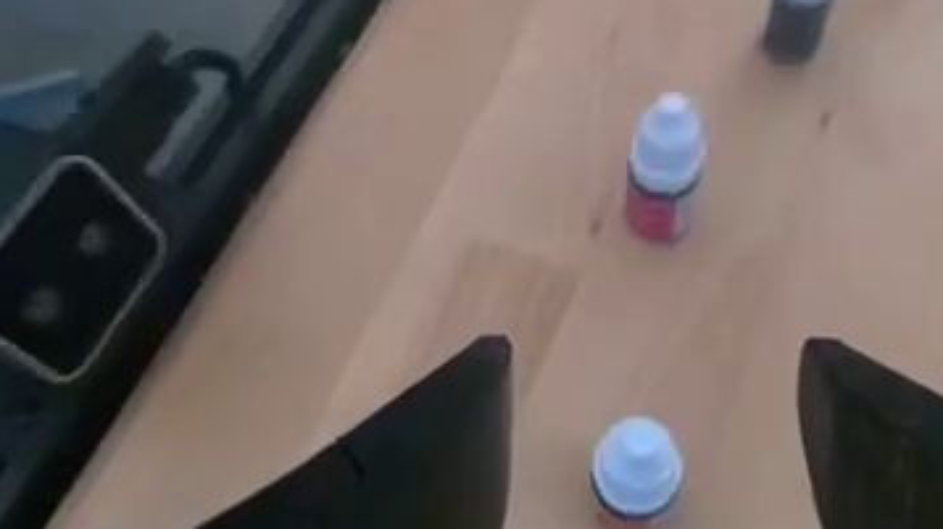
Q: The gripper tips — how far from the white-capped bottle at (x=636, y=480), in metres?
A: 0.06 m.
